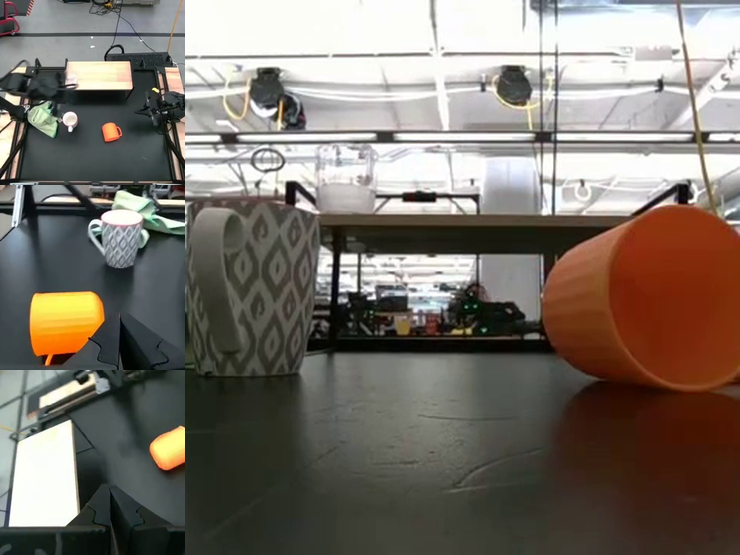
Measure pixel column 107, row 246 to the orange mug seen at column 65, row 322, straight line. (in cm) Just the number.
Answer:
23.3
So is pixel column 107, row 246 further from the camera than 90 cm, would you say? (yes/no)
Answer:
No
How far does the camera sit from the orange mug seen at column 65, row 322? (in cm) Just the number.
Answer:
25.6
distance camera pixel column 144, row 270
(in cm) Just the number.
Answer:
46.1
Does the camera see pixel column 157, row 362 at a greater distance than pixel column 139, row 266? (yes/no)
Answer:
No
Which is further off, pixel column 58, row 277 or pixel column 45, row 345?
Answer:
pixel column 58, row 277
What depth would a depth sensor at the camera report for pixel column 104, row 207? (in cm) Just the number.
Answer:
71.9
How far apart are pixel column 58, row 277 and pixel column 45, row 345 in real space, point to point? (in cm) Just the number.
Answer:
20.9
